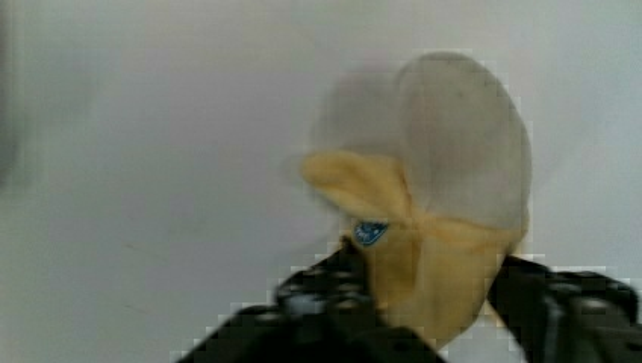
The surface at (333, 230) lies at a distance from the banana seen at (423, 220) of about 3 cm.
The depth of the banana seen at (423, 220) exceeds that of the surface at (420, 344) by 8 cm.
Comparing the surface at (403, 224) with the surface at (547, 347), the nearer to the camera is the surface at (547, 347).
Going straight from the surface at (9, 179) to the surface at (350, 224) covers 13 cm.
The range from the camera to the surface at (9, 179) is 18 cm.
